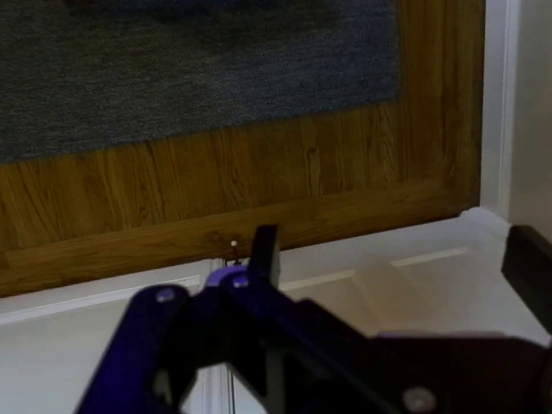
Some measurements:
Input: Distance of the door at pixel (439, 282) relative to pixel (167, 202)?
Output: approx. 0.81 meters
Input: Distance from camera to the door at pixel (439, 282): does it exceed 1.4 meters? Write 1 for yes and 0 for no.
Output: 0
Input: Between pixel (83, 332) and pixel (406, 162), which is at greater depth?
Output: pixel (406, 162)
